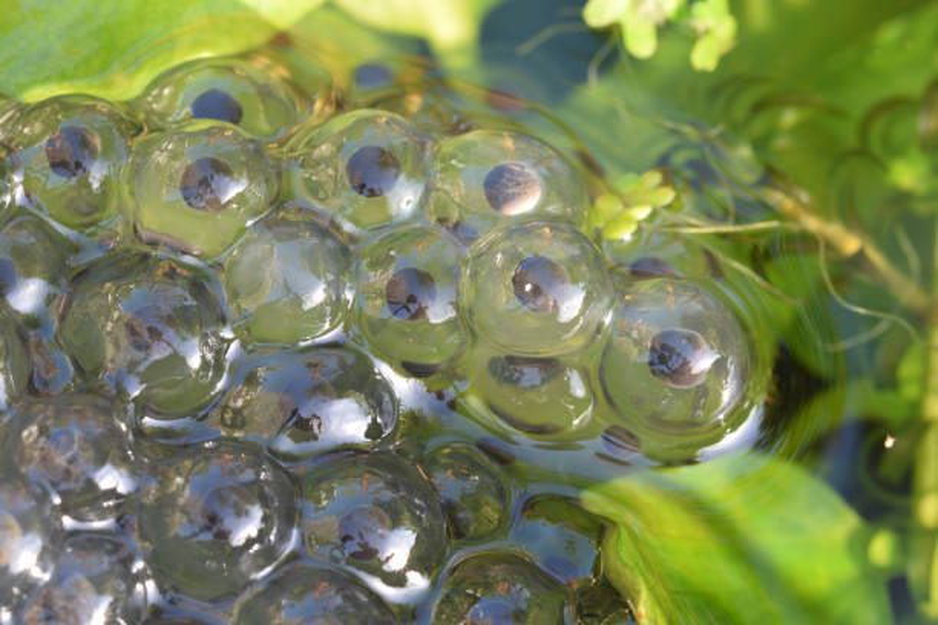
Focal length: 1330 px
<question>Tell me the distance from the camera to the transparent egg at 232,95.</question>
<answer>about 0.080 m</answer>
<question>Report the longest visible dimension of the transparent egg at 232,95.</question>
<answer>about 0.011 m</answer>
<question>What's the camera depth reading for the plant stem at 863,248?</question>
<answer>about 0.082 m</answer>
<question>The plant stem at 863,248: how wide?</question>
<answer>about 0.002 m</answer>
